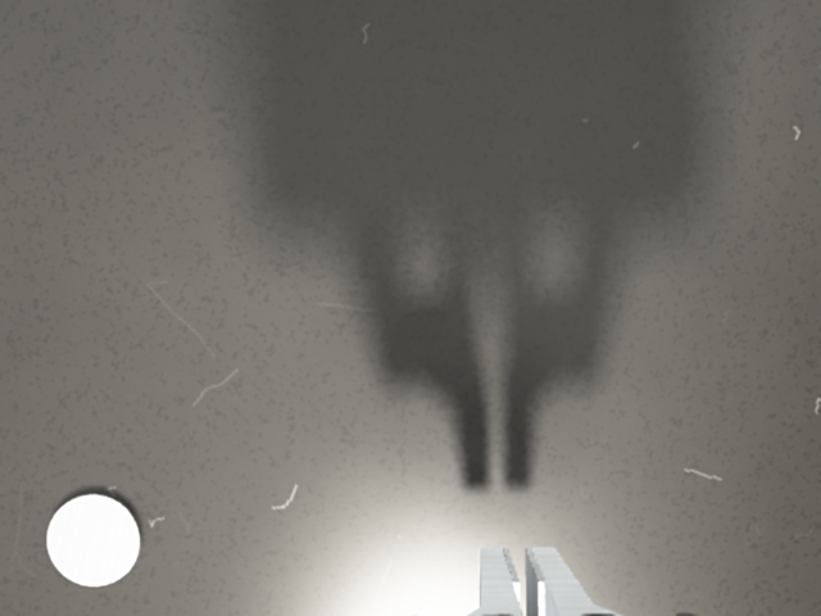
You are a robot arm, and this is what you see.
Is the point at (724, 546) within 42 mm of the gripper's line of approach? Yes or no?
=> No.
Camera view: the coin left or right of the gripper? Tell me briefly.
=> Pretty sure it's left.
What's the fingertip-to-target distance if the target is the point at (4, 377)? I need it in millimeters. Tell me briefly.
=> Around 143 mm to the point at (4, 377).
